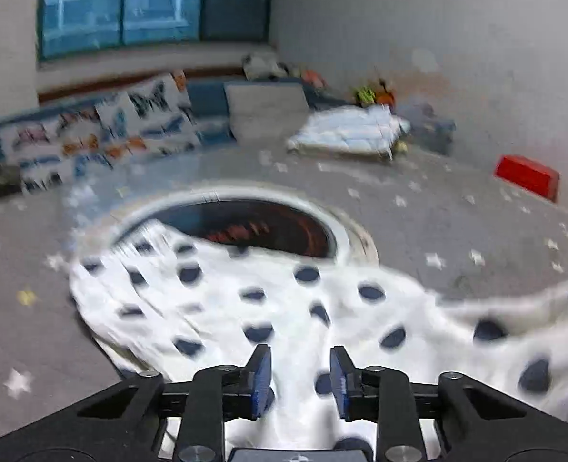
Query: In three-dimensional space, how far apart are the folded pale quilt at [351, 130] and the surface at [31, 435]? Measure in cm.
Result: 69.2 centimetres
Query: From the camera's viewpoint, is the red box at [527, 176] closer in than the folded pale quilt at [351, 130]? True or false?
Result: false
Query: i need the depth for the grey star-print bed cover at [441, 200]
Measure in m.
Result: 0.500 metres
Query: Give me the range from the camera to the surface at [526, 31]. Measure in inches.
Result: 52.2 inches
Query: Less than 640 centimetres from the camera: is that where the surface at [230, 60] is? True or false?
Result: true
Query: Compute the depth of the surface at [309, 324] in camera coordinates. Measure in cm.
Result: 23.5 centimetres
